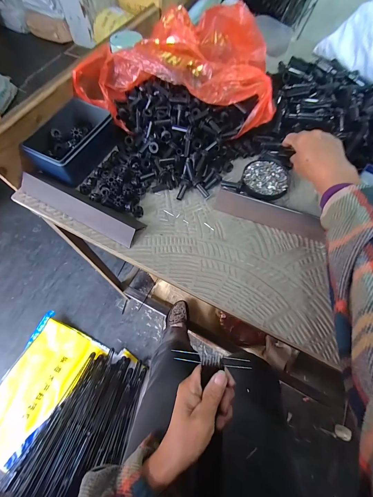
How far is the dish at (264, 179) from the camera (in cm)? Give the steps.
Edges: (240, 179), (288, 179)
Real size ≈ 8.8 cm
Size in pixels = 288 − 240 = 48 px
Focal length ≈ 240 px
Distance from the camera = focal length × real size / size in pixels = 240 × 8.8 / 48 = 44.0 cm
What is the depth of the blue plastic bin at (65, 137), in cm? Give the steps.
Edges: (42, 172), (104, 110)
Real size ≈ 16.5 cm
Size in pixels = √((104 − 42)² + (172 − 110)²) = 88 px
Distance from the camera = focal length × real size / size in pixels = 240 × 16.5 / 88 = 45.0 cm
